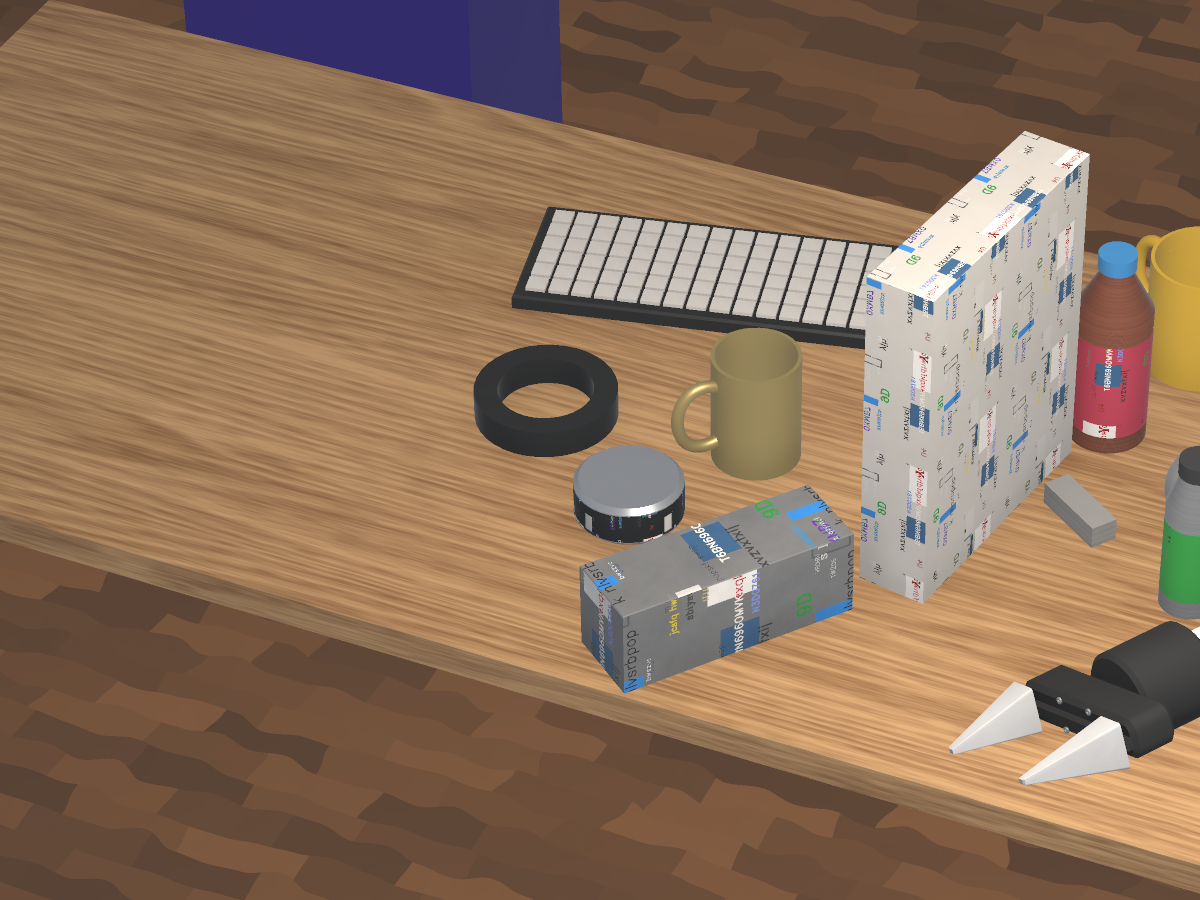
distance from point 270,3 to the keyboard seen at 699,276 is roughly 123 cm
The camera is separated from the block seen at 1080,510 by 324 cm.
From where the picture was taken, point 961,432 is about 313 cm away.
The distance separating point 961,432 and the box seen at 971,364 is roughly 6 cm.
The direct distance between point 179,186 and the block seen at 1080,510 works out to 86 cm.
The estimated depth of the box seen at 971,364 from the camera is 311 cm.
Looking through the camera, the keyboard seen at 699,276 is about 349 cm away.
